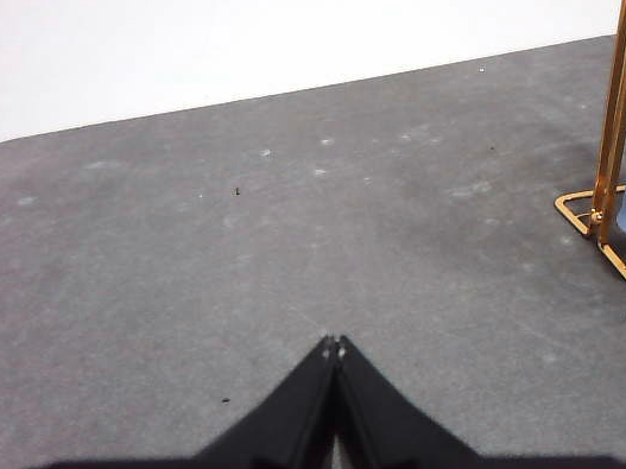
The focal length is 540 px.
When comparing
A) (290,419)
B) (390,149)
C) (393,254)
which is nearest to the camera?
(290,419)

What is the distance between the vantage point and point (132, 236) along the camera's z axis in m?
0.457

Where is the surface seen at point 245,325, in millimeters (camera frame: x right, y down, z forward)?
(-42, 57, 336)

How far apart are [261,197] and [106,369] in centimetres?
20.9

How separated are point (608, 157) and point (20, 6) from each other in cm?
66.1

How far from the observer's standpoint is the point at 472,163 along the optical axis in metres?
0.476

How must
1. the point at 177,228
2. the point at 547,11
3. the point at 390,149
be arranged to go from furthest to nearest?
the point at 547,11 → the point at 390,149 → the point at 177,228

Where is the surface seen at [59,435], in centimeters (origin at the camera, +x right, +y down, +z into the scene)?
(-13.2, 10.5, 28.6)

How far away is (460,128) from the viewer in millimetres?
545

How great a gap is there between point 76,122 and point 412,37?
18.12 inches

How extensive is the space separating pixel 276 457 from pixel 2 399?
0.300 metres

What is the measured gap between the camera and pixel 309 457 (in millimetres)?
91

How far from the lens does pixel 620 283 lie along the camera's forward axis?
0.314 meters

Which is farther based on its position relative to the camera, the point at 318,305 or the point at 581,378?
the point at 318,305

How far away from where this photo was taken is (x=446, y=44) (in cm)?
72.9

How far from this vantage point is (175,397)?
0.295 metres

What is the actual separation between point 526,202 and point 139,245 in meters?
0.307

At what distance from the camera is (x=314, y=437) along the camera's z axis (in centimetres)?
9.5

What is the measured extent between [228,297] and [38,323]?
12.9cm

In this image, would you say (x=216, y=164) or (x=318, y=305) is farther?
(x=216, y=164)

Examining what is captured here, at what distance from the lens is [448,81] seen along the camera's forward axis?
67.3 cm

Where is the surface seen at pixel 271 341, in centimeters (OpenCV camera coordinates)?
(-2.5, 6.4, 32.1)

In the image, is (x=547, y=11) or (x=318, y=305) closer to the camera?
(x=318, y=305)
